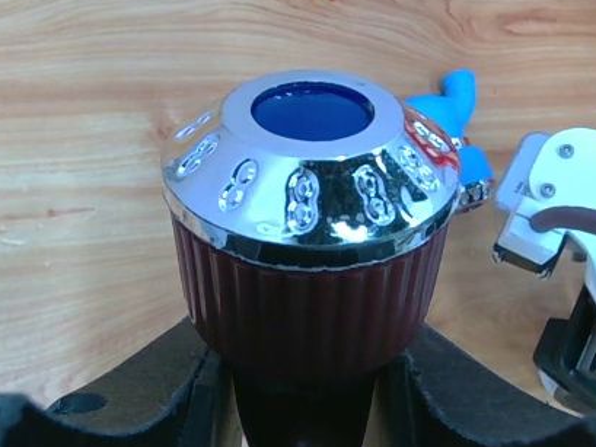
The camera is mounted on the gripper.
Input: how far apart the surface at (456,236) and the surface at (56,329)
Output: 0.224 meters
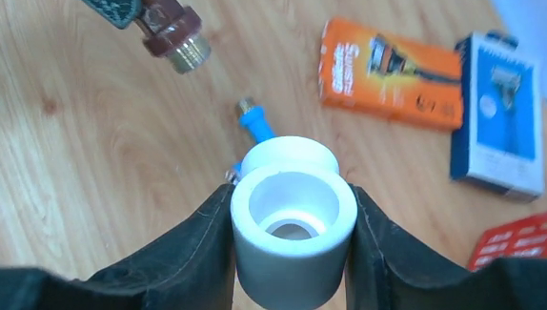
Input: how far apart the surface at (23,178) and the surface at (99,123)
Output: 0.077 meters
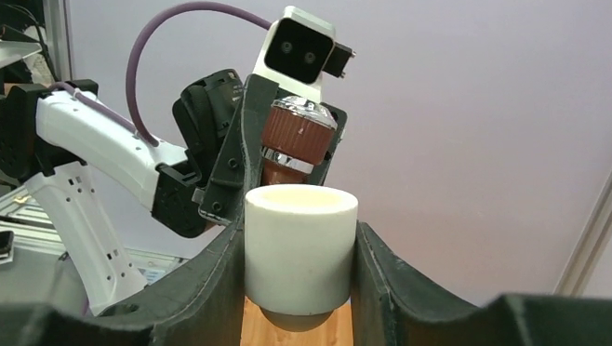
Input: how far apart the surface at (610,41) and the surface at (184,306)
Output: 0.812 meters
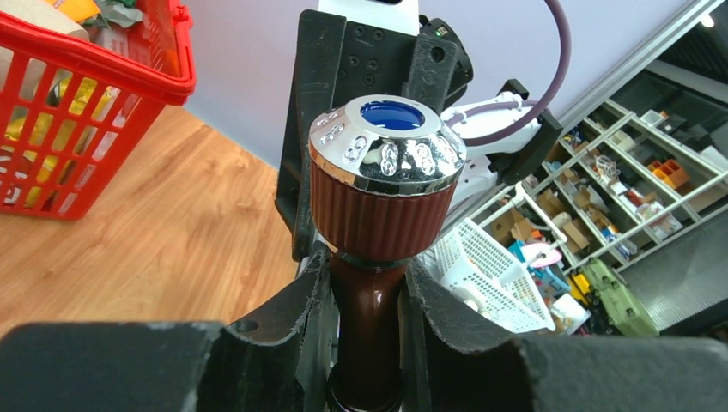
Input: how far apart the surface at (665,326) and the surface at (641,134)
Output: 2.136 meters
